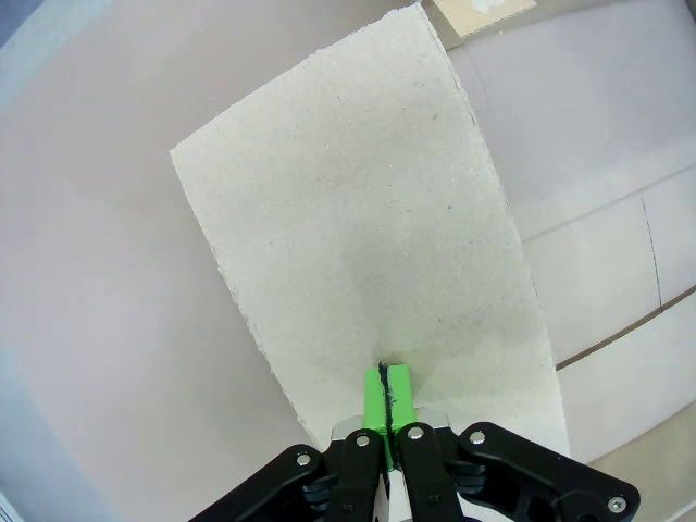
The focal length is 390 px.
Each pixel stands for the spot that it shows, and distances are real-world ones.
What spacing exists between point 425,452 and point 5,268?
402mm

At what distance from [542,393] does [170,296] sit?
0.241 metres

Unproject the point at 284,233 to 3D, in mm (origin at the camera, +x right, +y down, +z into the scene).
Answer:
(-22, -12, 141)

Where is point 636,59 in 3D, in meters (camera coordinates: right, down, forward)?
(0.193, -0.137, 0.183)

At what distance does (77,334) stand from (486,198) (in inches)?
13.20

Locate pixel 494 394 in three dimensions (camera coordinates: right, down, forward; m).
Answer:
(0.058, 0.051, 0.142)

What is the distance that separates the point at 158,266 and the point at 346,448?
215 millimetres

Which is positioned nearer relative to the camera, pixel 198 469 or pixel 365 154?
pixel 365 154

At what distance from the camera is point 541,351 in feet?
0.443

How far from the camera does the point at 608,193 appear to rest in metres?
0.211

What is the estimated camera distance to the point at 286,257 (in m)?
0.143

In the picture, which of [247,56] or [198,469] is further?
[198,469]

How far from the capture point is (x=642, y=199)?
0.209 meters

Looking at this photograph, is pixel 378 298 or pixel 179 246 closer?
pixel 378 298

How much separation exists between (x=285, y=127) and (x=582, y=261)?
204mm

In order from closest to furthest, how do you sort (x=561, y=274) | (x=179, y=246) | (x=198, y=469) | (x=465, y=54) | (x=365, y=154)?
(x=365, y=154) → (x=465, y=54) → (x=561, y=274) → (x=179, y=246) → (x=198, y=469)

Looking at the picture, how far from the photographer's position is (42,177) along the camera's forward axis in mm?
251

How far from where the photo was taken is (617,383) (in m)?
0.245

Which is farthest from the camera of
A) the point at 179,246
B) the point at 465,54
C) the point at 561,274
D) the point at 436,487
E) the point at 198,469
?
the point at 198,469

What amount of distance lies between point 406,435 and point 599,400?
24.4 centimetres

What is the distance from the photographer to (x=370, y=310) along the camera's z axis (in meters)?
0.143

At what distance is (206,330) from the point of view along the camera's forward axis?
267 mm

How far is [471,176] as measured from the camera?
0.406 feet
